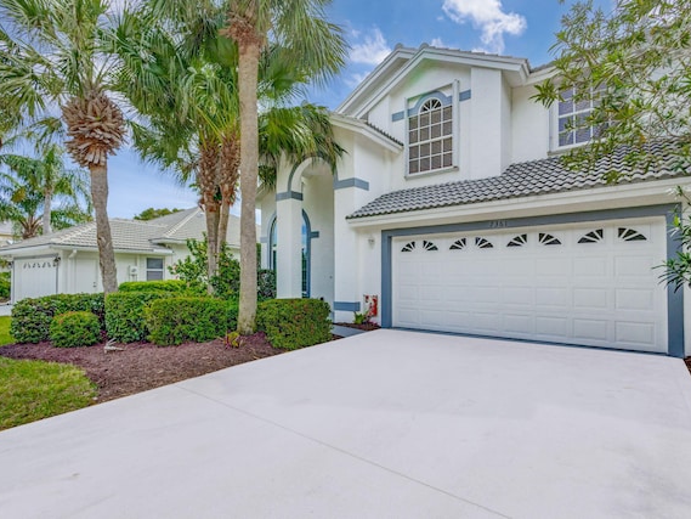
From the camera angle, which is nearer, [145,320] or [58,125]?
[145,320]

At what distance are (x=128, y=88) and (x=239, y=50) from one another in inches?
127

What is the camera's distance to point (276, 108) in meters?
9.41

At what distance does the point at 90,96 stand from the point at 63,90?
0.65m

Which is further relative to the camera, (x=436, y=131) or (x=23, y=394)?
(x=436, y=131)

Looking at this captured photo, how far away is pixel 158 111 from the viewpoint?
367 inches

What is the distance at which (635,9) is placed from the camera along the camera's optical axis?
4.21 metres

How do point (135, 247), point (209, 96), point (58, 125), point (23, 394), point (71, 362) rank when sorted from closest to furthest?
1. point (23, 394)
2. point (71, 362)
3. point (209, 96)
4. point (58, 125)
5. point (135, 247)

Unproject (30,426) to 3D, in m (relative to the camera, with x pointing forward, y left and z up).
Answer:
(4.23, 3.67, -1.95)

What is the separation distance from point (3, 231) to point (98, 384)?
1489 inches

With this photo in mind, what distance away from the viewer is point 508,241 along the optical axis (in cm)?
869

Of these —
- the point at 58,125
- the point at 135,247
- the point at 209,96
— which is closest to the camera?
the point at 209,96

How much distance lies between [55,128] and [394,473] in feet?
42.8

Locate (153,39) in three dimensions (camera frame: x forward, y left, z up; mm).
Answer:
(8655, 4609, 5290)

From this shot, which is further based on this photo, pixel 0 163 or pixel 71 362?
pixel 0 163

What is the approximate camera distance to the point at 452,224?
934 centimetres

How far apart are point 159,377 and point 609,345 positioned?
8.76 m

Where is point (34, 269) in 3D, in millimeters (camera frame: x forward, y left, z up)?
(19570, 16785, -525)

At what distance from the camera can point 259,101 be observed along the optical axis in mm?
9461

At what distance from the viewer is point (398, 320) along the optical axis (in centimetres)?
1038

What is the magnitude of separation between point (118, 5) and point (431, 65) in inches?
335

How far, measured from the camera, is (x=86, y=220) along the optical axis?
91.0 ft

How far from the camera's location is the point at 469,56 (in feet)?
33.3
